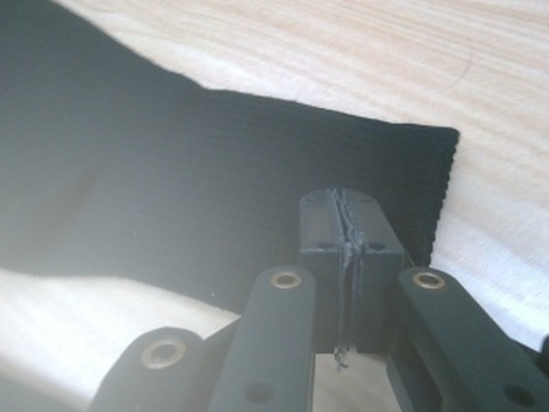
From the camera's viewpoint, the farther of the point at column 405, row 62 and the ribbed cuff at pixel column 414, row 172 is the point at column 405, row 62.
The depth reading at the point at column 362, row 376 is 3.3 inches.
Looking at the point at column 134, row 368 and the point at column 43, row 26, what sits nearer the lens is the point at column 134, row 368.
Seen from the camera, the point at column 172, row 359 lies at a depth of 2.3 inches.
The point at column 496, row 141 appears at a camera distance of 4.8 inches.
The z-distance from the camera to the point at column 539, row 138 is 4.7 inches.
